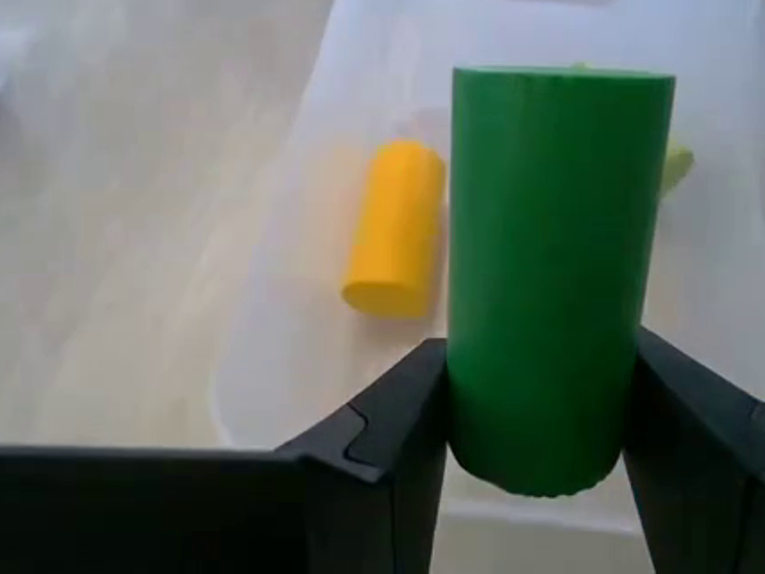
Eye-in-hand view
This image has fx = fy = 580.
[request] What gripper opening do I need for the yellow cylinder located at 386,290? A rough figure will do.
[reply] About 3 cm
